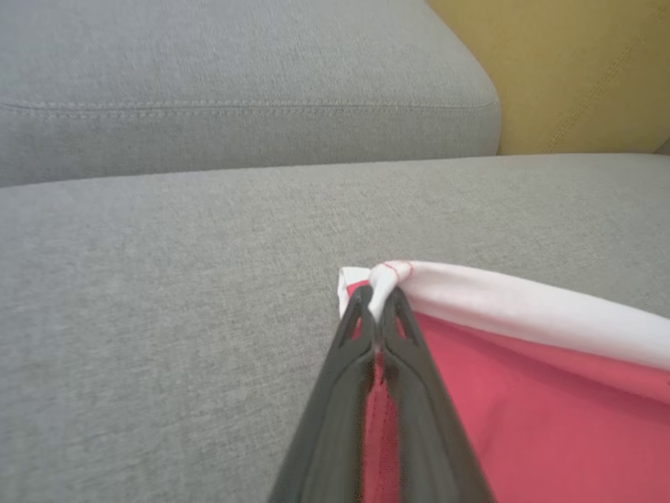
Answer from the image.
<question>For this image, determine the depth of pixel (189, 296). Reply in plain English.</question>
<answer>The distance between the lens and pixel (189, 296) is 14.7 centimeters.</answer>
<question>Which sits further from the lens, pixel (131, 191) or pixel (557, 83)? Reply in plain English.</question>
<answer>Of pixel (557, 83) and pixel (131, 191), the one farther from the camera is pixel (557, 83).</answer>
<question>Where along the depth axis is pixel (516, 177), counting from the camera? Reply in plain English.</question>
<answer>In this image, the depth of pixel (516, 177) is roughly 25.4 centimeters.</answer>
